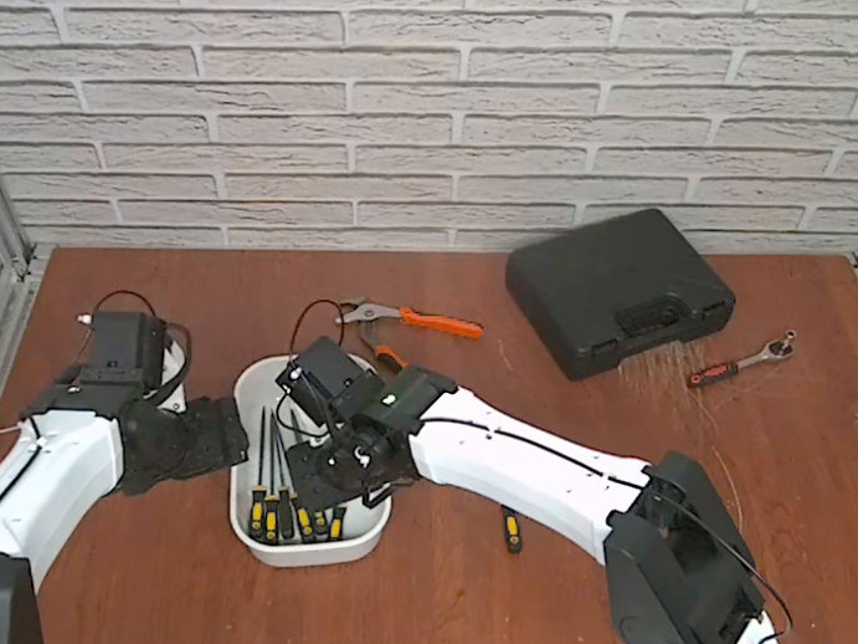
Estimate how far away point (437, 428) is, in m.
0.684
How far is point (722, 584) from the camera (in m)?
0.604
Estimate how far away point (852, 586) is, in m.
0.936
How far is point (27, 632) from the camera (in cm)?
47.0
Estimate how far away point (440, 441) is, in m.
0.674
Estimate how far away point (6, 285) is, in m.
1.259
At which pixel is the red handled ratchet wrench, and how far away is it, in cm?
(784, 345), 111.3 cm
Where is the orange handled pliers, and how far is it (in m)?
(366, 310), 1.161 m
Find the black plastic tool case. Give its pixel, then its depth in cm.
(599, 296), 113.2 cm
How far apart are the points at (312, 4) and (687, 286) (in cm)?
56.6
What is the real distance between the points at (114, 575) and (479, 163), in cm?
65.8
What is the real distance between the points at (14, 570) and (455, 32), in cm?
77.1
